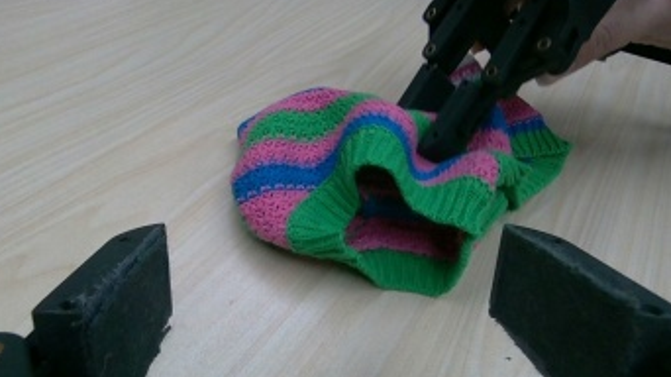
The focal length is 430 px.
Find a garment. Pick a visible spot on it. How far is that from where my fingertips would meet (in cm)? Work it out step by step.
Where the fingertips would meet: at (332, 246), depth ~ 11.2 cm
Garment: at (342, 197), depth ~ 17.9 cm
Forward = object depth - fingertip depth = 17.9 - 11.2 = 6.7 cm
Right of the fingertips ~ 1.0 cm
Down from the fingertips ~ -1.7 cm
Distance = sqrt(forward**2 + right**2 + down**2) = sqrt(6.7**2 + 1.0**2 + (-1.7)**2) = 7.0 cm
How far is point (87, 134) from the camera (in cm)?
24.8
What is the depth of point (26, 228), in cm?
19.7
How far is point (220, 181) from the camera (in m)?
0.230
